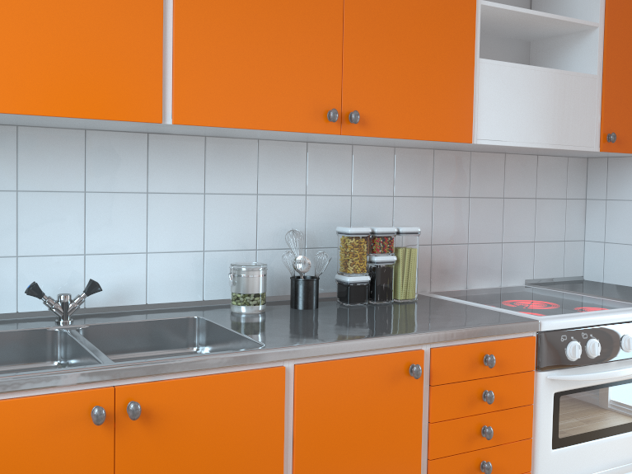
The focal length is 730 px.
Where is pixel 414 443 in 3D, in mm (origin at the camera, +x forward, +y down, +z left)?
(2003, 564, -271)

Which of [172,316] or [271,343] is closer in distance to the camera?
[271,343]

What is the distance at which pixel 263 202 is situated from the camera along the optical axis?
2470 mm

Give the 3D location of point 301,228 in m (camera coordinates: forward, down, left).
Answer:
(2.55, -0.03, 0.05)

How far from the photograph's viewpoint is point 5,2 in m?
1.71

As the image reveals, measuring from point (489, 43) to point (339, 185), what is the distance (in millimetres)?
909

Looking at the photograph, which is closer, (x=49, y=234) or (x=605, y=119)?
(x=49, y=234)

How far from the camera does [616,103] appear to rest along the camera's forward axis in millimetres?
2783

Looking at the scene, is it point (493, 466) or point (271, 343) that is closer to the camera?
point (271, 343)

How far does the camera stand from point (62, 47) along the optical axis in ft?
5.84

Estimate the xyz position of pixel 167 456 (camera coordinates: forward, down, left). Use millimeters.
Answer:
(1655, 492, 332)

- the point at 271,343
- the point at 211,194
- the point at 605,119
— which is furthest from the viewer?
the point at 605,119

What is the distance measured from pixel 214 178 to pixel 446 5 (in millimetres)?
938

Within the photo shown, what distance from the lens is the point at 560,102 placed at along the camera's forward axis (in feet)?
8.69

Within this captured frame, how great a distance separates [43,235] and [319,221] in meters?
0.92

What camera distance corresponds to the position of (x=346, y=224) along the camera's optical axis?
2638mm

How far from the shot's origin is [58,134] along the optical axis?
213 cm

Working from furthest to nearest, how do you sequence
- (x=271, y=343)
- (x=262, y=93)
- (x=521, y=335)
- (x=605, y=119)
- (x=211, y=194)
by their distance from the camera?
(x=605, y=119)
(x=211, y=194)
(x=521, y=335)
(x=262, y=93)
(x=271, y=343)

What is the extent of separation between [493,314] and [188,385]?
1.07 m

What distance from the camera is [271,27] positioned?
6.72 ft

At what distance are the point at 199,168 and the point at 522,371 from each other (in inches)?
46.7

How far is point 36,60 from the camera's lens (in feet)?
5.75

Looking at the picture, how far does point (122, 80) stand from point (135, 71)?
43mm
